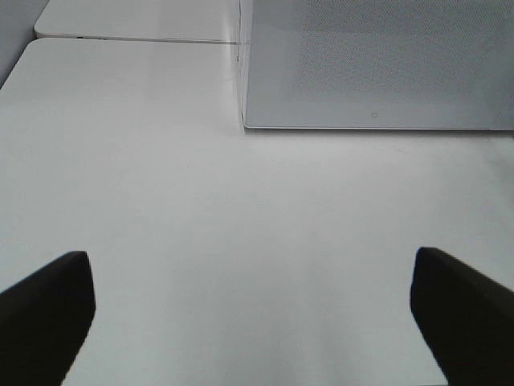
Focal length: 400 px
Prompt: What lateral and vertical jog brings the TCP onto the line toward the microwave seen at (411,64)?
A) 186mm to the right, 28mm down B) 186mm to the left, 28mm down C) 186mm to the left, 28mm up D) 186mm to the right, 28mm up
Response: D

Prompt: how much further forward from the gripper tips to the microwave seen at (411,64)
A) 140mm B) 86mm C) 228mm D) 373mm
Response: D

